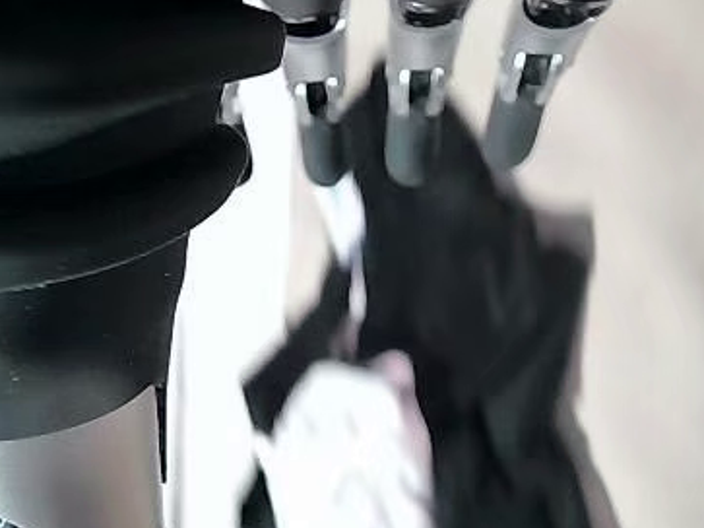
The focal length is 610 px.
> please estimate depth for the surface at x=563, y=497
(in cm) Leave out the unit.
37.9
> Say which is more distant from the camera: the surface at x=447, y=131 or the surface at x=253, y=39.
surface at x=447, y=131
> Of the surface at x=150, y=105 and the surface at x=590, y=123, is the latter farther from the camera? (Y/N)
Y
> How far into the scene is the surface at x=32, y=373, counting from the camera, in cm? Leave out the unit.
6.6
